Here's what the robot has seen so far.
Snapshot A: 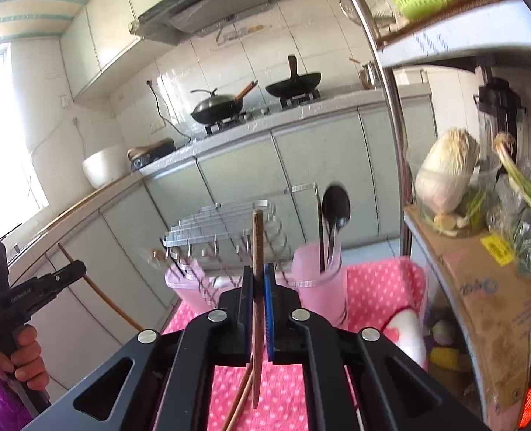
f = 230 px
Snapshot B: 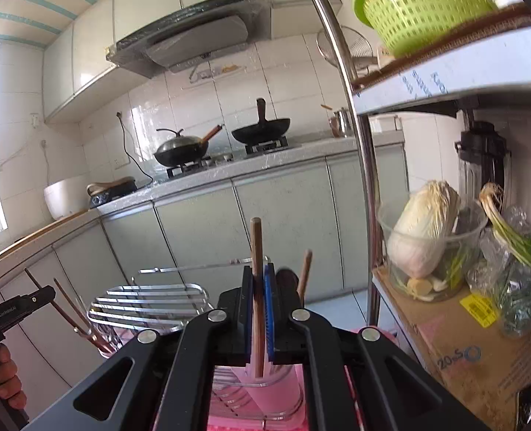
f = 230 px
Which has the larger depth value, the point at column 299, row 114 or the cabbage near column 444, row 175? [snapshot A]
the point at column 299, row 114
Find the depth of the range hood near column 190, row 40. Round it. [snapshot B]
96 centimetres
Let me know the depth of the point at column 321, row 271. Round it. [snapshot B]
105 centimetres
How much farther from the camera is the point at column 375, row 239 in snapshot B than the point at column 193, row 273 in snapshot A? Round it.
14 centimetres
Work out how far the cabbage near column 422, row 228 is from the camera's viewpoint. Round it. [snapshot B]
33 centimetres
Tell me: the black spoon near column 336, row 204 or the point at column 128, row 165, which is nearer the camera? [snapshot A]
the black spoon near column 336, row 204
